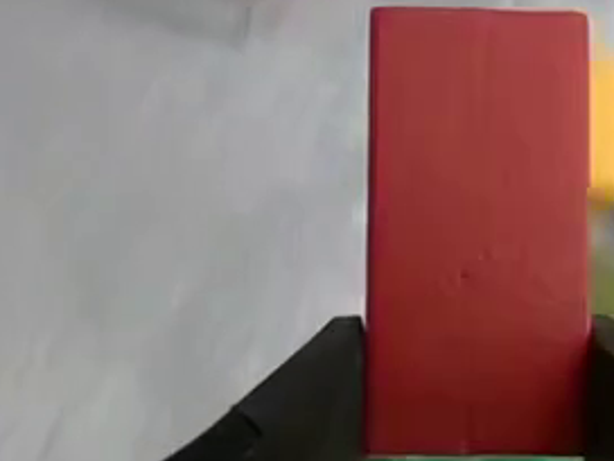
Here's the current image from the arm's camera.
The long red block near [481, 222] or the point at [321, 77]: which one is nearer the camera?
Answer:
The closer one is the long red block near [481, 222].
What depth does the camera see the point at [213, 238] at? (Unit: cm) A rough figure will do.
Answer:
Around 26 cm.
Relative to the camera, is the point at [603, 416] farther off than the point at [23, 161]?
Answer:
no
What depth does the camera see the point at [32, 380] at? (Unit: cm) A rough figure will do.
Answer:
Depth: 23 cm.
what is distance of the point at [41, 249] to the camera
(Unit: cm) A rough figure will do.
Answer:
About 25 cm from the camera.
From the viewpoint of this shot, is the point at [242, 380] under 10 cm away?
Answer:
no
